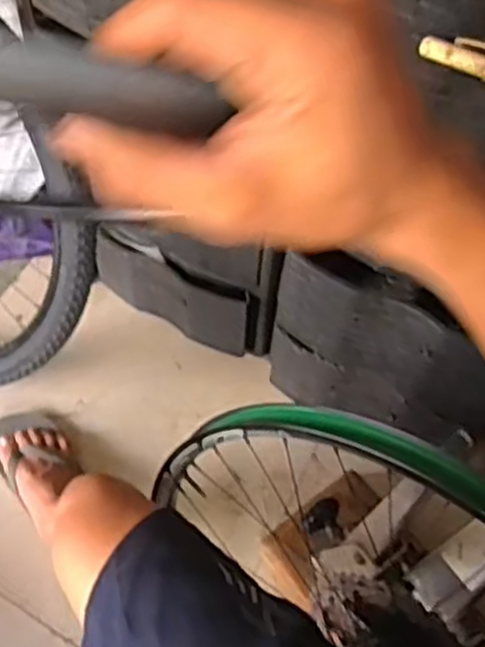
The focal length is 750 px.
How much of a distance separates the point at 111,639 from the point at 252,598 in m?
0.114

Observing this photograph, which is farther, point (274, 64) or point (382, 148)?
point (382, 148)

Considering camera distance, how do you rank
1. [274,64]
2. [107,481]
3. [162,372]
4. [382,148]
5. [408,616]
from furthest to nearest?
[162,372] > [408,616] > [107,481] > [382,148] > [274,64]

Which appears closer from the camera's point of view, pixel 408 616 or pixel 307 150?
pixel 307 150

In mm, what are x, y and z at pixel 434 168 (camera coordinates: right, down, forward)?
(63, -52, 248)

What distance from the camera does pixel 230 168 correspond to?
0.749ft

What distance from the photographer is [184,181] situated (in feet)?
0.760

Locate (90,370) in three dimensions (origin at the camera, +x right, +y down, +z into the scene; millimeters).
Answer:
(-253, 74, 1252)

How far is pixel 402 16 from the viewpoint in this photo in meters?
0.603

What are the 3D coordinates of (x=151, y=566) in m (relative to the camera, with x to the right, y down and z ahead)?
(-0.073, 0.187, 0.618)

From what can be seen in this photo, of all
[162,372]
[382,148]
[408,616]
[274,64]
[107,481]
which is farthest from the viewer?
[162,372]

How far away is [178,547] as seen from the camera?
2.098ft

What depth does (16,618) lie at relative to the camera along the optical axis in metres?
1.066

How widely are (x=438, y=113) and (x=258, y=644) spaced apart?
45.6cm

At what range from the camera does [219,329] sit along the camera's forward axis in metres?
1.215

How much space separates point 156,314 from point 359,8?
1089mm

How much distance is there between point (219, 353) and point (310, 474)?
0.258m

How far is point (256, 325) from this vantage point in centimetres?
119.6

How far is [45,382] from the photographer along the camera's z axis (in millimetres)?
1225

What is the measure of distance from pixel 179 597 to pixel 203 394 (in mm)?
645

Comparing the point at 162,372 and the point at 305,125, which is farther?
the point at 162,372

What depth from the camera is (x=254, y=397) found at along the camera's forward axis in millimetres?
1226

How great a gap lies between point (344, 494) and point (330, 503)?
10.0 centimetres
